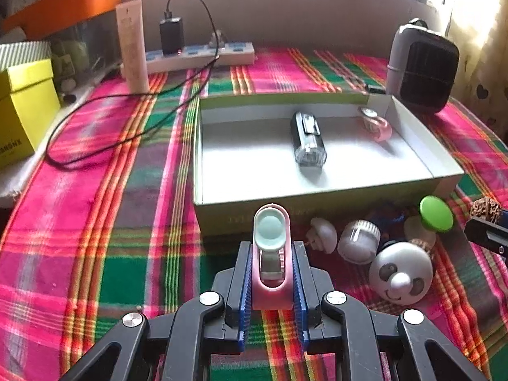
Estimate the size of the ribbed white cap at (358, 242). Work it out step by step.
Real span ≈ 3.0 cm
Opposite edges: (351, 263), (367, 220)
Span in the image = √((367 - 351)² + (263 - 220)²) = 46 px
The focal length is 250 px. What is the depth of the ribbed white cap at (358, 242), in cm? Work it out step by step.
Distance = focal length · real span / span in the image = 250 · 3.0 / 46 = 16.3 cm
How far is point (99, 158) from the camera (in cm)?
22.7
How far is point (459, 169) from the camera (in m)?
0.19
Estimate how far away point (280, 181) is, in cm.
21.5
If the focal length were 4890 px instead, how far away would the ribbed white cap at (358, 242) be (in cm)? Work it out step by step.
Distance = focal length · real span / span in the image = 4890 · 3.0 / 46 = 318.9 cm
